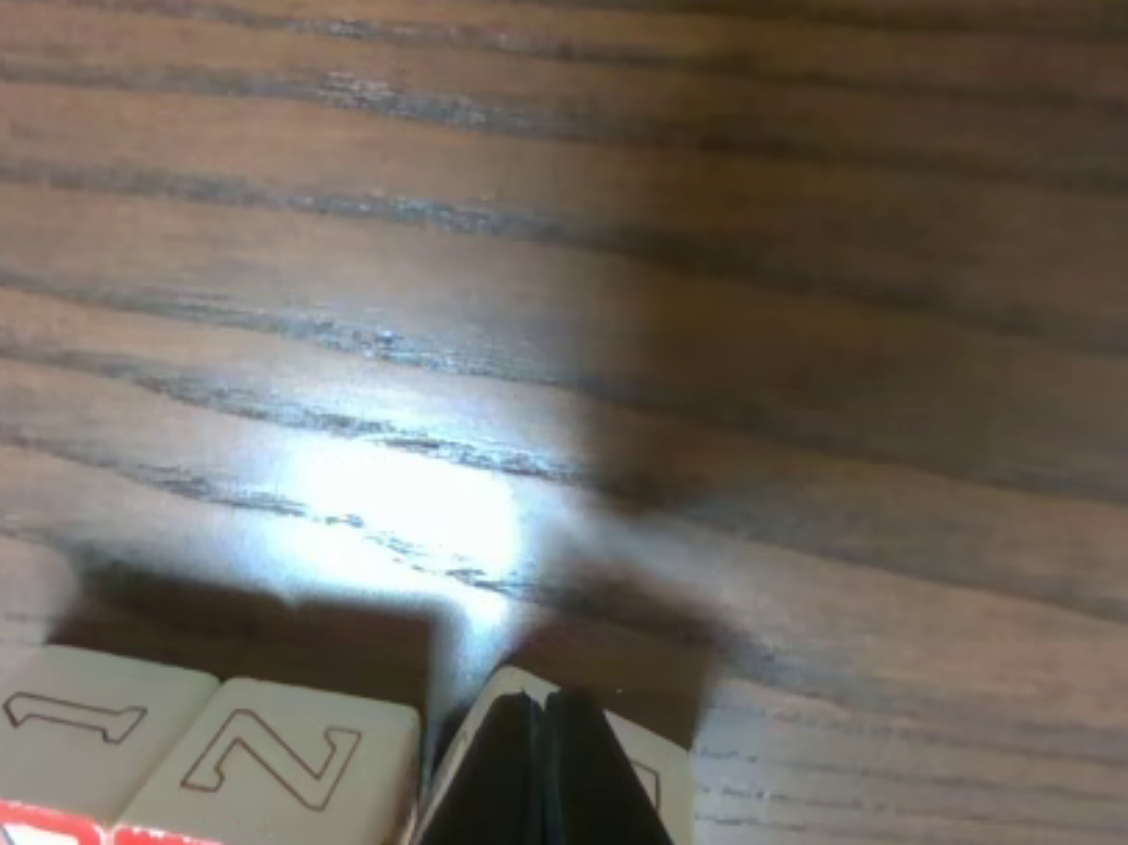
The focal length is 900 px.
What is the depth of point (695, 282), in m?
0.106
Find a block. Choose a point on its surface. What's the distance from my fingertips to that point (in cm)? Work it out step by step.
Where the fingertips would meet: pixel (529, 758), depth ≈ 9.5 cm
Block: pixel (256, 835), depth ≈ 10.7 cm
Ahead = object depth − fingertip depth = 10.7 − 9.5 = 1.2 cm
Right of the fingertips ≈ -3.2 cm
Down from the fingertips ≈ 1.4 cm
Distance = √(ahead² + right² + down²) = √(1.2² + (-3.2)² + 1.4²) = 3.7 cm
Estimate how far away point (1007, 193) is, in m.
0.098
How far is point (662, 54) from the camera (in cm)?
9.8
